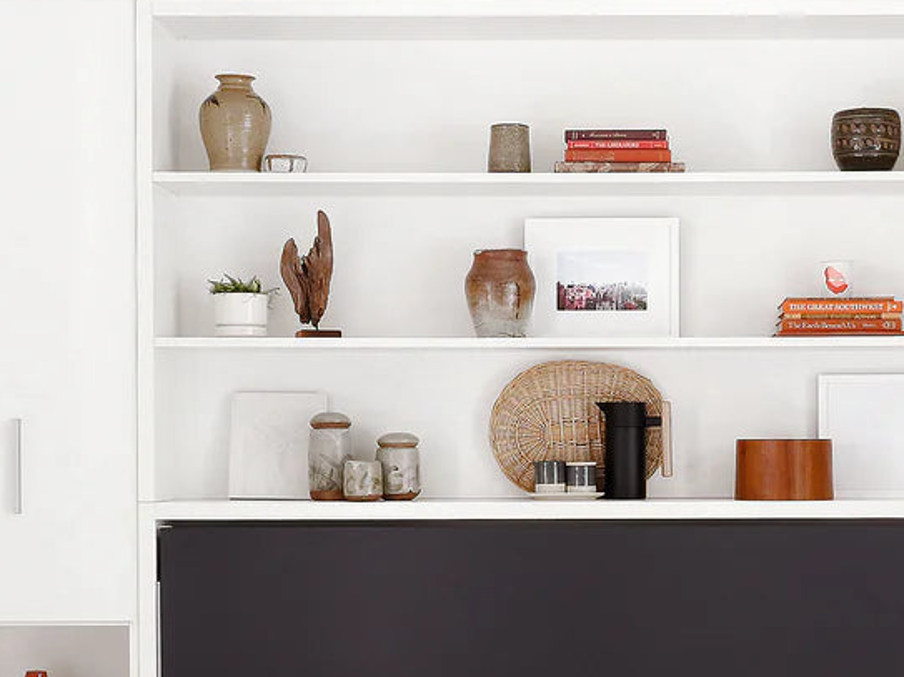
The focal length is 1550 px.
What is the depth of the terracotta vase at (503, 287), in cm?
364.8
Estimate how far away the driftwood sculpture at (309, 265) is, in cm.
367.6
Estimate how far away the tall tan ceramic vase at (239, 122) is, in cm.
365.2
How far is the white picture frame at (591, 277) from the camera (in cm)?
382.8
